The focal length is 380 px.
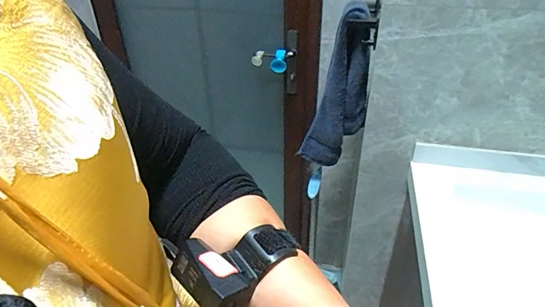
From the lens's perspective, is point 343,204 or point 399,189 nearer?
point 399,189

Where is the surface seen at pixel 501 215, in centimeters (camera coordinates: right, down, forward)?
(49.3, 13.3, 81.5)

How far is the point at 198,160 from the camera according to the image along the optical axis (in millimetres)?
357

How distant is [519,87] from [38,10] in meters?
0.818

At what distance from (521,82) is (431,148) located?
213 millimetres

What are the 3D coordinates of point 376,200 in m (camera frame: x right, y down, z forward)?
(0.267, 0.121, 0.971)

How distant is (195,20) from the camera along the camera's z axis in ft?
3.812

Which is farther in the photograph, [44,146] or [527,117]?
[527,117]

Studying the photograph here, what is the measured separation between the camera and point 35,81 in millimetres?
177

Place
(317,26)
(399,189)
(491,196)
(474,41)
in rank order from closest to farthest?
(474,41)
(491,196)
(399,189)
(317,26)

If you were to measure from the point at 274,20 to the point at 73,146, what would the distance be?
0.967m

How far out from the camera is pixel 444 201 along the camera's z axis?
862 mm

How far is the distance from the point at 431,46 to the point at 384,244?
564 mm

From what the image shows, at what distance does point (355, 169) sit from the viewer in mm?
1290

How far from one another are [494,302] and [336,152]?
0.462 metres

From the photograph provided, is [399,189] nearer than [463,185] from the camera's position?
No

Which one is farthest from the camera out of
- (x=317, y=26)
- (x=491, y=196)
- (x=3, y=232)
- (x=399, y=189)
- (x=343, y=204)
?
(x=343, y=204)

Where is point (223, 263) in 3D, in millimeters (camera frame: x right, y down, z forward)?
(-36, 81, 280)

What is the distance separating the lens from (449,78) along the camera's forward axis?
746 mm

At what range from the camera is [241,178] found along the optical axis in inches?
13.75

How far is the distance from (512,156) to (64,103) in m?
0.895

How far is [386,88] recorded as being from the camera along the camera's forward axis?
801 millimetres

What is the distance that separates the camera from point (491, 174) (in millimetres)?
833
